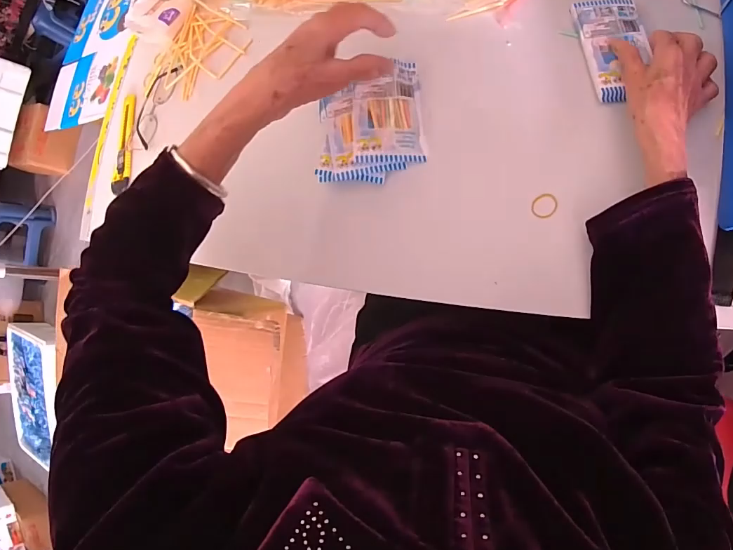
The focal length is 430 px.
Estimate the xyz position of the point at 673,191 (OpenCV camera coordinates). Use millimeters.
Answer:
(220, -56, 249)

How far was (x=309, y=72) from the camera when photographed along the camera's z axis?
0.264 m

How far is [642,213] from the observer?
0.266m

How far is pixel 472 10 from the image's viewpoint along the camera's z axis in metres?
0.360

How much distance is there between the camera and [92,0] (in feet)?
3.123

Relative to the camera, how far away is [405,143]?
0.374m

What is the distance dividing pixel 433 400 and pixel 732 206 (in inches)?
11.59

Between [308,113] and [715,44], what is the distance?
435mm

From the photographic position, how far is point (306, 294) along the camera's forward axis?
45.82 inches

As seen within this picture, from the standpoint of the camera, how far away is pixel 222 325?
604 millimetres

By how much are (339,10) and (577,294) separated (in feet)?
0.994

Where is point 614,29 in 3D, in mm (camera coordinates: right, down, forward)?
(231, -230, 307)

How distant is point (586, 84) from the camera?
1.068 feet

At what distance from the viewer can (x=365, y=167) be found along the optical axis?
0.377m

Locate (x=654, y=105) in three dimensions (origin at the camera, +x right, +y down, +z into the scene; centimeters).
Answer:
(21.5, -12.5, 25.3)
